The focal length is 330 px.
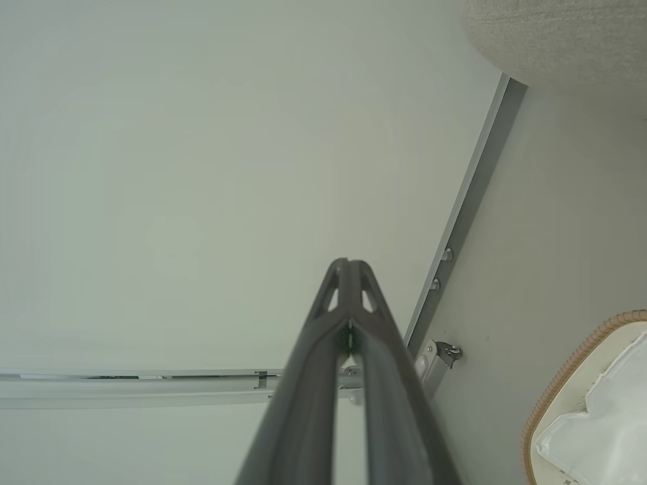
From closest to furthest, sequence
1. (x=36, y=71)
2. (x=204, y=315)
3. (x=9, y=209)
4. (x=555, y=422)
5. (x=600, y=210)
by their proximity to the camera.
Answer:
1. (x=555, y=422)
2. (x=600, y=210)
3. (x=36, y=71)
4. (x=9, y=209)
5. (x=204, y=315)

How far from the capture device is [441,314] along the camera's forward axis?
863 millimetres

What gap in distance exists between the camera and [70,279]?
70.9 centimetres

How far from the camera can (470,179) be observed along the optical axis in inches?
26.41

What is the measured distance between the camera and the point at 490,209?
0.70 metres

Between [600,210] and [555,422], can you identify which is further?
[600,210]

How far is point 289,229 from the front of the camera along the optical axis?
699 millimetres

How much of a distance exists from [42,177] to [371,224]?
62.0 cm

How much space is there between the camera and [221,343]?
0.85 meters

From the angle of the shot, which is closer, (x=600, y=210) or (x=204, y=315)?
(x=600, y=210)

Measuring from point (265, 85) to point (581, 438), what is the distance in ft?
2.17

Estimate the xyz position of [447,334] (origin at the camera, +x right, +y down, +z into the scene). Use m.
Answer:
(0.316, 0.235, 0.829)

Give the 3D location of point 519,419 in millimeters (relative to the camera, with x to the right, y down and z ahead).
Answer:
(353, 319, 570)

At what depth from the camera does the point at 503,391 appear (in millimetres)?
614

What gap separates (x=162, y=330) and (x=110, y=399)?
18.5 cm

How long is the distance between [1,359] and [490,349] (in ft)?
3.76

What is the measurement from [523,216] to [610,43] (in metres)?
0.49

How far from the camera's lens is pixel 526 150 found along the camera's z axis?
0.61 meters

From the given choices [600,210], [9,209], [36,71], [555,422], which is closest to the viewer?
[555,422]

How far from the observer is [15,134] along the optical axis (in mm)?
552

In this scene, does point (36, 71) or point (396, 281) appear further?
point (396, 281)

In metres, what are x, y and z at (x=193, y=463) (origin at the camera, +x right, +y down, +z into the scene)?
(-0.276, 0.470, 0.703)

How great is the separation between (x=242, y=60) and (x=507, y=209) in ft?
1.84
